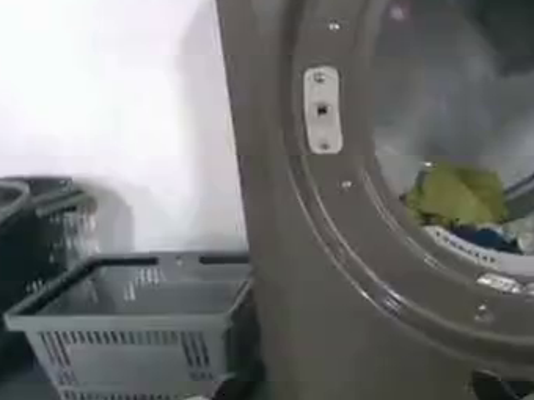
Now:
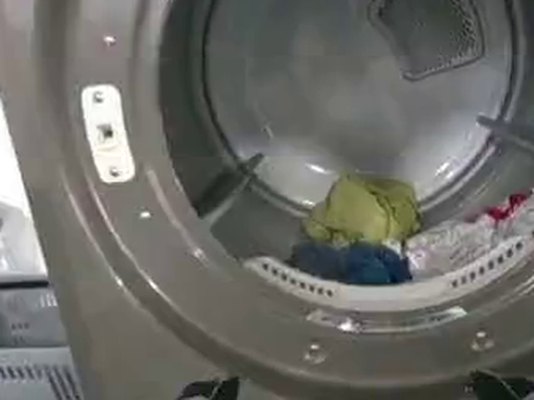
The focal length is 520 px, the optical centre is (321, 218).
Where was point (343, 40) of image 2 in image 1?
[439, 35]
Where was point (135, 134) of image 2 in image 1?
[348, 111]
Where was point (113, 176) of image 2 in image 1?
[324, 148]
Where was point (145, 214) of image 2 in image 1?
[347, 183]
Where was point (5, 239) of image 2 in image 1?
[98, 221]
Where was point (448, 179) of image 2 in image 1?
[531, 171]
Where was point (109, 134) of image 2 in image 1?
[323, 111]
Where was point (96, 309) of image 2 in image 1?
[295, 269]
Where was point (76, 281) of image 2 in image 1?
[280, 246]
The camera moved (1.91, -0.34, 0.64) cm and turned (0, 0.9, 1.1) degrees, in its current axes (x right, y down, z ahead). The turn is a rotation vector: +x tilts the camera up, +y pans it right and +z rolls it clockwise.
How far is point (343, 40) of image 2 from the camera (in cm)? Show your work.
Same point in image 1: (439, 35)
Lens distortion: small
With the camera's turn undone = (439, 35) rotated by (0, -0.9, -1.1) degrees = (427, 33)
Parallax in x = 427 - 343 = 84 px
Pixels from centre = 427 - 321 = 106 px
Depth = (focal length * move right - pixels from centre * move ahead) / parallax = (520 * 1.91 - 106 * 0.64) / 84 = (993.2 - 67.84) / 84 = 925.36 / 84 = 11.0 cm
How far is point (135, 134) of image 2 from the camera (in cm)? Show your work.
Same point in image 1: (348, 111)
Lens distortion: small
With the camera's turn undone = (348, 111) rotated by (0, -0.9, -1.1) degrees = (338, 111)
Parallax in x = 338 - 135 = 203 px
Pixels from centre = 338 - 321 = 17 px
Depth = (focal length * move right - pixels from centre * move ahead) / parallax = (520 * 1.91 - 17 * 0.64) / 203 = (993.2 - 10.88) / 203 = 982.32 / 203 = 4.8 cm
